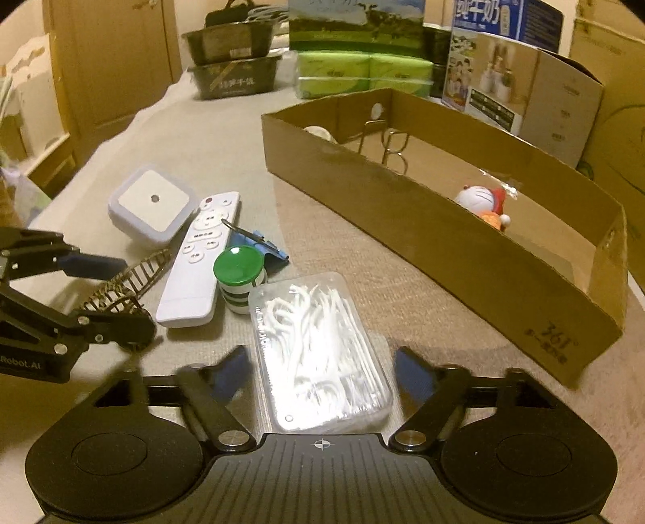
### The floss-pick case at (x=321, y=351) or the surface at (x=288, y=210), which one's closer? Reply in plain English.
Between the surface at (x=288, y=210) and the floss-pick case at (x=321, y=351), the lens is nearest to the floss-pick case at (x=321, y=351).

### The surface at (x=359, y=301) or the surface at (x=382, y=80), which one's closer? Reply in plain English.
Between the surface at (x=382, y=80) and the surface at (x=359, y=301), the lens is nearest to the surface at (x=359, y=301).

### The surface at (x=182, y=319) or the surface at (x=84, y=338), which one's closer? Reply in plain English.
Between the surface at (x=84, y=338) and the surface at (x=182, y=319), the lens is nearest to the surface at (x=84, y=338).

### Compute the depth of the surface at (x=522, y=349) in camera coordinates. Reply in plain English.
The surface at (x=522, y=349) sits 16.7 cm from the camera.

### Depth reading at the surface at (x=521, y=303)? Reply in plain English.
From the viewpoint of this photo, the surface at (x=521, y=303) is 15.3 cm away.

